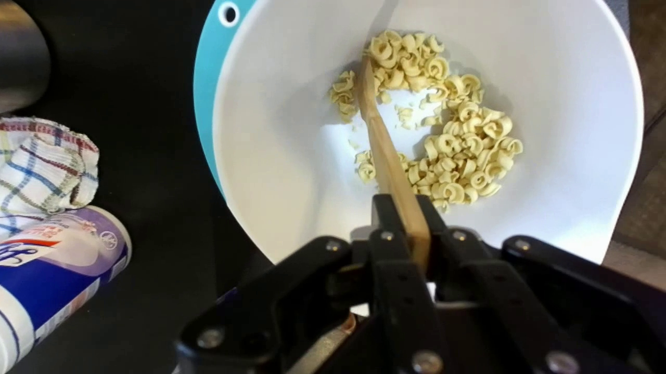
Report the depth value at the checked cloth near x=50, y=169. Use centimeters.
Roughly 46.8 cm.
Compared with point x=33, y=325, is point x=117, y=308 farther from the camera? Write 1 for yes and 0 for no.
1
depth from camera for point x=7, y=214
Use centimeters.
48.3 cm or so.
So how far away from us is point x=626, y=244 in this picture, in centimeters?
Somewhere near 123.9 cm.
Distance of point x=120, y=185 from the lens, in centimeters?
It's about 48.1 cm away.
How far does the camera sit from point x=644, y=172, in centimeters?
115.6 cm, roughly.
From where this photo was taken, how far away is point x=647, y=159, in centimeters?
114.1 cm, roughly.
